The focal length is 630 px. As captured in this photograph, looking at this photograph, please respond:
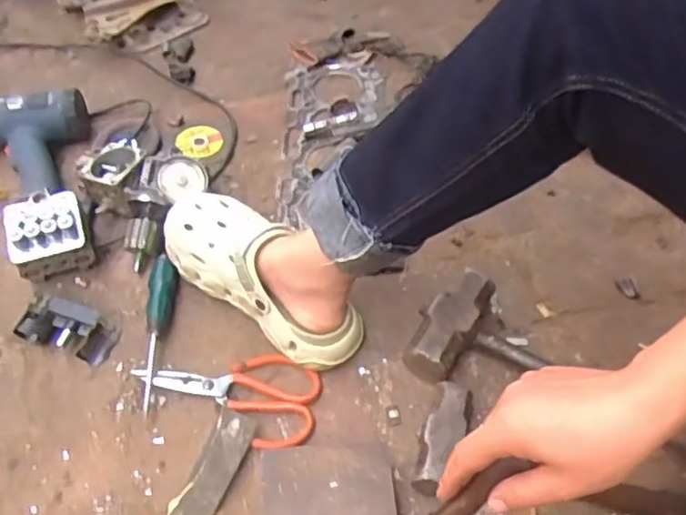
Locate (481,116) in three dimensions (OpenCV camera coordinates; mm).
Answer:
(97, -98, 443)

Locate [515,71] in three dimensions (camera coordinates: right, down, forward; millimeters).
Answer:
(113, -122, 416)

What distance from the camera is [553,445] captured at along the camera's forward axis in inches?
14.61

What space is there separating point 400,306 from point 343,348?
0.107 m

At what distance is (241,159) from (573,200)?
0.436m

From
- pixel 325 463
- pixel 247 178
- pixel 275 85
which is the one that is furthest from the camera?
pixel 275 85

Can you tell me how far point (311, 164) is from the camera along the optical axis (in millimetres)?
839

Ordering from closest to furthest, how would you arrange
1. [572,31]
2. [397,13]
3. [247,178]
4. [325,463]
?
[572,31] < [325,463] < [247,178] < [397,13]

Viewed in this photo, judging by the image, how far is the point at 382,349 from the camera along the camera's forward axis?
71.1cm

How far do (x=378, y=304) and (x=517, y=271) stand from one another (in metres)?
0.177

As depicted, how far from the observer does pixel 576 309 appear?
740 millimetres

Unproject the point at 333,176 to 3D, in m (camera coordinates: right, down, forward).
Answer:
(-0.009, -0.073, 0.575)

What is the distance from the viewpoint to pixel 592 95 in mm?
388

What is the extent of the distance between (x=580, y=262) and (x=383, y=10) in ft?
1.719

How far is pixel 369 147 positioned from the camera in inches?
20.83

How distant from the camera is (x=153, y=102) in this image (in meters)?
0.862

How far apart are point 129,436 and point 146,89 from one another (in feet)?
1.603

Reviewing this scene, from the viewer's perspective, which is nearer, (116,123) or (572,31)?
(572,31)

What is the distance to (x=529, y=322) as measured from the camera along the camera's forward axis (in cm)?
72.9

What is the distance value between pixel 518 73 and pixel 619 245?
469mm

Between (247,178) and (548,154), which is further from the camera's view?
(247,178)

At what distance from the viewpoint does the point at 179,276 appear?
713 mm

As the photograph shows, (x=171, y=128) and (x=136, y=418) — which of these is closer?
(x=136, y=418)
